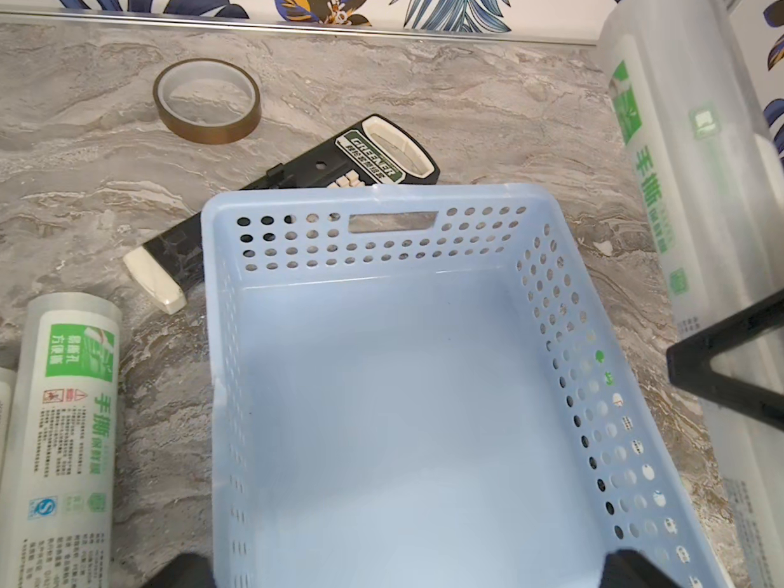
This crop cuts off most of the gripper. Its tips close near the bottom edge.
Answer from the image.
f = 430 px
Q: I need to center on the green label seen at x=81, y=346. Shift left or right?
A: left
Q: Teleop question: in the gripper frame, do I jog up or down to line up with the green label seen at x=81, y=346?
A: down
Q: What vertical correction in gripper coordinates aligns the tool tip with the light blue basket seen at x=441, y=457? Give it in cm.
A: 12.0 down
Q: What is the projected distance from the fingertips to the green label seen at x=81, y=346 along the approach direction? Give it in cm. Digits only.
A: 15.5
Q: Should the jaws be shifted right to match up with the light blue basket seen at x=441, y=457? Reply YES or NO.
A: YES.
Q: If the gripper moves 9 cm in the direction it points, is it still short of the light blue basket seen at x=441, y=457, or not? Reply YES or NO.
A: YES.
